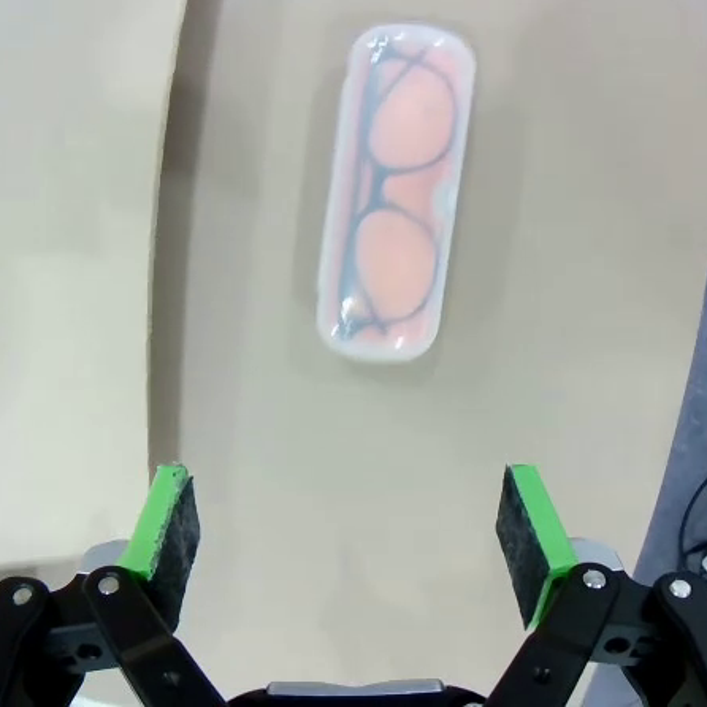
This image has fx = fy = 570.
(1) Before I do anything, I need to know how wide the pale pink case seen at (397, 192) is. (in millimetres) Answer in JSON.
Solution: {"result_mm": 65}
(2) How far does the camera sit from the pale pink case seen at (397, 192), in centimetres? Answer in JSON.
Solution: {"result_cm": 28.6}
